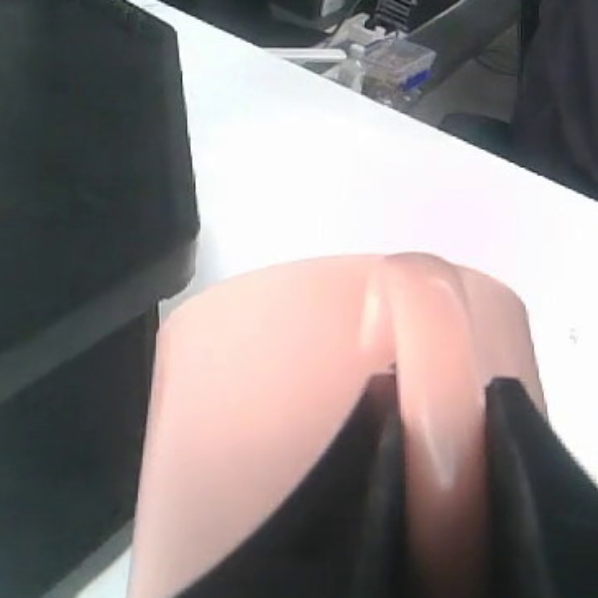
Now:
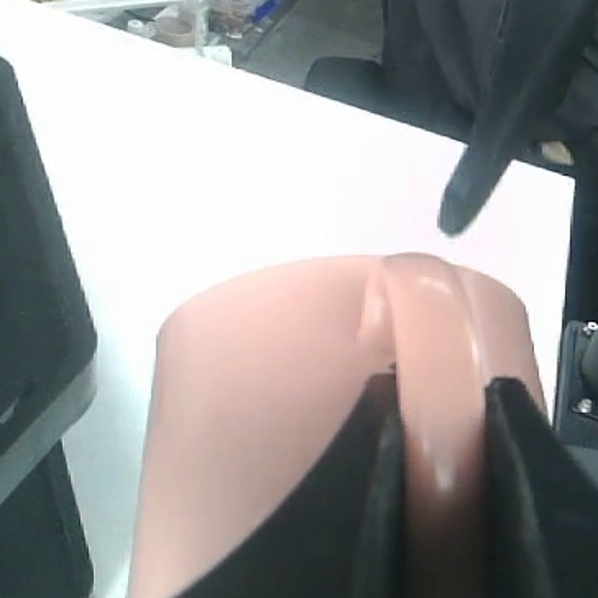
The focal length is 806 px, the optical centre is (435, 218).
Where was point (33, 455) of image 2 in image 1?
[134, 308]
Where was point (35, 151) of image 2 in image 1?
[181, 94]
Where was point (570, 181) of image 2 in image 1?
out of view
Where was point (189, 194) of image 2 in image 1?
[310, 196]
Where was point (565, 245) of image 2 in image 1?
out of view
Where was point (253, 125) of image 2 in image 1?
[378, 149]
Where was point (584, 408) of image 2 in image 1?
out of view
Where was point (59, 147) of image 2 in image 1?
[208, 142]
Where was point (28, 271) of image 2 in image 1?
[156, 174]
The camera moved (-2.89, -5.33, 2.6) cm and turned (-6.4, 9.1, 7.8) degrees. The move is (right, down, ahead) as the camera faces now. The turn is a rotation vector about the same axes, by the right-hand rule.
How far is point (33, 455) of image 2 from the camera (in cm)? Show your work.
Same point in image 1: (134, 308)
Lens distortion: too large to triangulate
Depth: about 24.9 cm
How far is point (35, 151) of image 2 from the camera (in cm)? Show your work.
Same point in image 1: (181, 94)
Lens distortion: small
Corrected for the turn = (181, 94) rotated by (6.4, -9.1, -7.8) degrees = (1, 37)
Disparity in y = 37 - 151 = -114 px
Pixels from centre = 37 - 218 = -181 px
Depth = (focal length * move down - pixels from centre * move ahead) / disparity = (806 * (-5.33) - (-181) * 2.6) / (-114) = (-4295.98 - (-470.6)) / (-114) = -3825.38 / (-114) = 33.6 cm
